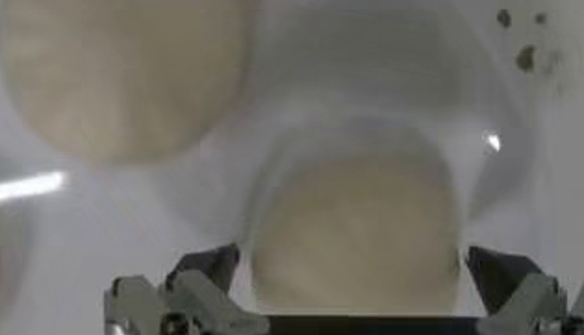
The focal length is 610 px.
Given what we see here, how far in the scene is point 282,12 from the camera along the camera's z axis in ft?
0.729

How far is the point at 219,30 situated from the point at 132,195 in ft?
0.226

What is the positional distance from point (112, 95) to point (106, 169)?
27 millimetres

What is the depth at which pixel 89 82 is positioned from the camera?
0.218m

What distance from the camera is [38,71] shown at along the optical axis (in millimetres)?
213

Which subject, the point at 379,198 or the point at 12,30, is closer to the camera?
the point at 12,30

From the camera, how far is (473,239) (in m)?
0.254

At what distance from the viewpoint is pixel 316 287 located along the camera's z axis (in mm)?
237

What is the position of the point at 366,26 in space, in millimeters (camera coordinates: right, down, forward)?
(28, -53, 225)

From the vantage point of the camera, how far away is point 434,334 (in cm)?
15.9

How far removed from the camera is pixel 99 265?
232 mm

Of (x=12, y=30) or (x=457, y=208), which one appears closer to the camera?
(x=12, y=30)

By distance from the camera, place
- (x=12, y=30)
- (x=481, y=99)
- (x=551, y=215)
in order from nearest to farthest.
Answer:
(x=12, y=30) < (x=481, y=99) < (x=551, y=215)

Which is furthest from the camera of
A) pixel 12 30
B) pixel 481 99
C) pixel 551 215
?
pixel 551 215

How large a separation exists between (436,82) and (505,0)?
5.4cm

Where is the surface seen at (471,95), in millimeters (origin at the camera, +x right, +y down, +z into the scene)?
(71, -28, 234)

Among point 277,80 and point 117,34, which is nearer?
point 117,34

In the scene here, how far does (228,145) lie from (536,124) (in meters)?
0.135

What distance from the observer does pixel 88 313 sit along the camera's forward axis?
0.769 ft

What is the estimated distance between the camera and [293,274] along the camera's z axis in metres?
0.238

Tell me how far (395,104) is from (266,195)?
0.062 meters

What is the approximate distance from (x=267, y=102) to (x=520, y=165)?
0.106m

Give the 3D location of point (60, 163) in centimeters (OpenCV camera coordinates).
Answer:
(-8.3, -0.2, 22.3)
